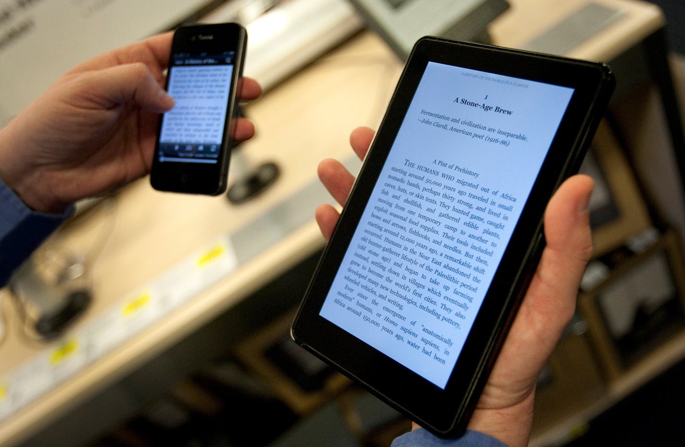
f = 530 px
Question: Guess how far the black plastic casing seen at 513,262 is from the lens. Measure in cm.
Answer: 25.8 centimetres

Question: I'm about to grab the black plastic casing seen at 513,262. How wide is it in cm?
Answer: 9.8 centimetres

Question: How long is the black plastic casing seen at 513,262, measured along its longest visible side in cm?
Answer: 18.8 centimetres

